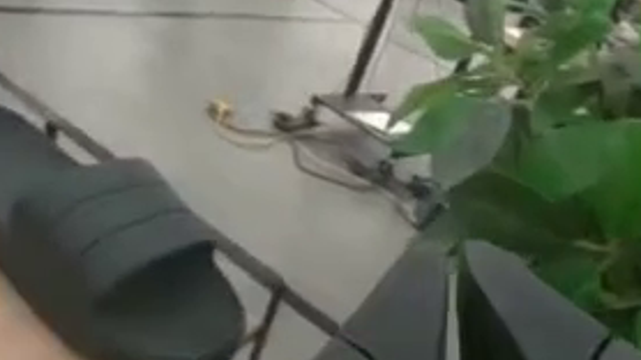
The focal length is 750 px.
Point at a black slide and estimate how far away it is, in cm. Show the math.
Pixel: (95, 241)
Opposite edges: (20, 292), (153, 168)
Span in pixels = √((153 - 20)² + (292 - 168)²) = 182 px
True span ≈ 9.1 cm
Distance = focal length × true span / span in pixels = 750 × 9.1 / 182 = 37.5 cm
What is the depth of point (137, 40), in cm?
375.6
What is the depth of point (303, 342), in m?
2.097
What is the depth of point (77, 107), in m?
2.848
